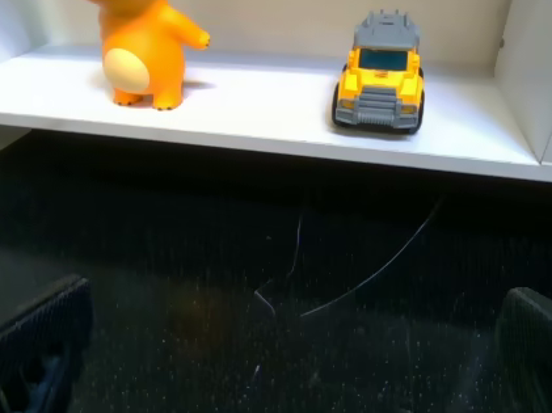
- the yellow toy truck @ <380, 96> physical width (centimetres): 5
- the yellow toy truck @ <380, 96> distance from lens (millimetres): 280
